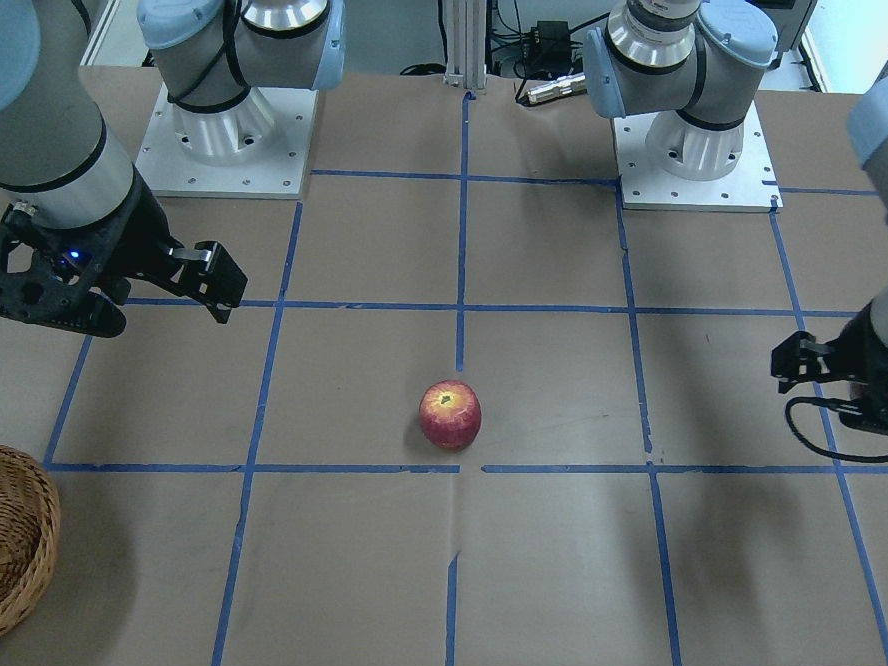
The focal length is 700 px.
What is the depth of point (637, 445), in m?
0.879
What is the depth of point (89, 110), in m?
0.405
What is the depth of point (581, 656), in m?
0.752
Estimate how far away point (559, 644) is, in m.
0.755
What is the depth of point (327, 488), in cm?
83.1
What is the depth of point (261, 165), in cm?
106.2
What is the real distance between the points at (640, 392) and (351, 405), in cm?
37.4
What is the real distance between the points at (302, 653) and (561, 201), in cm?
71.9
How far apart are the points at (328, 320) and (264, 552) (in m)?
0.316
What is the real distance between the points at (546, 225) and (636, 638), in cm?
59.0
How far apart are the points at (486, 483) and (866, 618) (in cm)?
45.6
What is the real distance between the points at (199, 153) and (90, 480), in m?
0.509
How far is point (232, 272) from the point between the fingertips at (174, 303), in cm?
10.2
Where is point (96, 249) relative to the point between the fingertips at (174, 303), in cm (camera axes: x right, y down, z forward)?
2.1, -2.3, -15.0
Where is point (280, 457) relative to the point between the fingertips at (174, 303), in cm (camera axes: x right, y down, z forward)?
1.7, 16.6, 22.8
